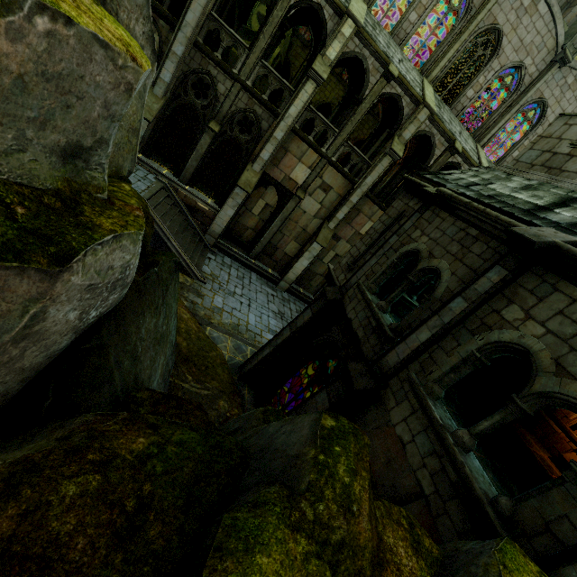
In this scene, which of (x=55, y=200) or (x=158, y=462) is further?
(x=158, y=462)

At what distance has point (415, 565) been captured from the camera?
116 inches

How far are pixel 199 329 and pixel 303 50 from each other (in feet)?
105

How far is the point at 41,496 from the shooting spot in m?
2.26

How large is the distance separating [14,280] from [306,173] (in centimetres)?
1752

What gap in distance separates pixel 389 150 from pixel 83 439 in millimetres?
18563

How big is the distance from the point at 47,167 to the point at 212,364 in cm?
924

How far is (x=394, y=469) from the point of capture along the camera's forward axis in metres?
5.43

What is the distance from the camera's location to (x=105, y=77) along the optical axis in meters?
2.32

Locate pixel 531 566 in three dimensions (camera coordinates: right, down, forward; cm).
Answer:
(261, 299, 310)

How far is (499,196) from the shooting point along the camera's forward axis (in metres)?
7.18

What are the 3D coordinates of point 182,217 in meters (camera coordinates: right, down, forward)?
(-6.15, -4.11, 16.75)

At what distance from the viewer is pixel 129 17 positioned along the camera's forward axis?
3055mm

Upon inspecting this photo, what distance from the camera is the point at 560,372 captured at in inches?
165

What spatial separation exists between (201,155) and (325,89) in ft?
74.3

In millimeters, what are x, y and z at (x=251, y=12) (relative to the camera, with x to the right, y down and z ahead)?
(-3342, -25292, 26406)

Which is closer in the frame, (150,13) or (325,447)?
(325,447)

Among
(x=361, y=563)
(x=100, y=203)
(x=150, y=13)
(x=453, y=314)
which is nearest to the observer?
(x=361, y=563)

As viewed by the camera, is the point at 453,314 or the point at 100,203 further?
the point at 453,314

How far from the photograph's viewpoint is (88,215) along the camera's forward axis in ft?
8.50

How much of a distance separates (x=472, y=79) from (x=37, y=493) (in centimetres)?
2631

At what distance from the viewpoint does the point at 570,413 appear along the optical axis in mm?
12711

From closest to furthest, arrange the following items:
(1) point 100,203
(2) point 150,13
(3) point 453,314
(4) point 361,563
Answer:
(4) point 361,563, (1) point 100,203, (2) point 150,13, (3) point 453,314
